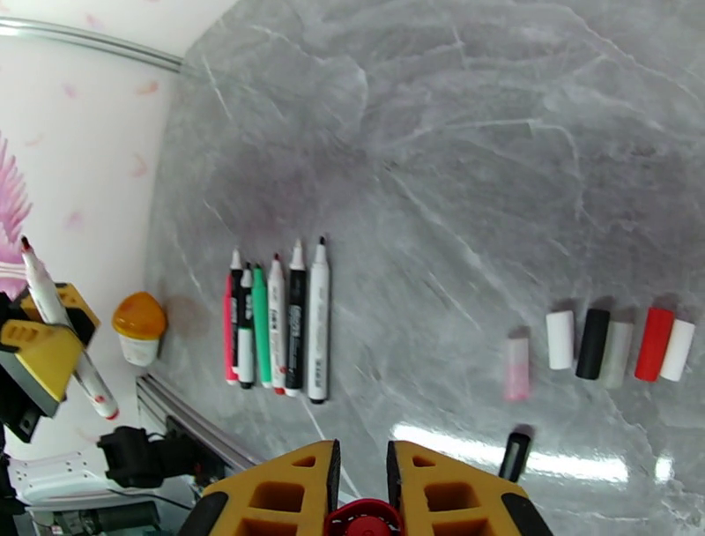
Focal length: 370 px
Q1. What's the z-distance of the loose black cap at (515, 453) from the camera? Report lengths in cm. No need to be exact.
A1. 19 cm.

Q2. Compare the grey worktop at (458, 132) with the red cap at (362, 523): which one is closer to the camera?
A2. The red cap.

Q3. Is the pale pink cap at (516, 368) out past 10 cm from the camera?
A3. Yes.

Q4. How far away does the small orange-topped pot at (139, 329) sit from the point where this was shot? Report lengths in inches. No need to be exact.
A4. 20 in.

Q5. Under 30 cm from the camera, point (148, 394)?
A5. No.

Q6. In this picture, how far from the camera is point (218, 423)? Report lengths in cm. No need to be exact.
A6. 43 cm.

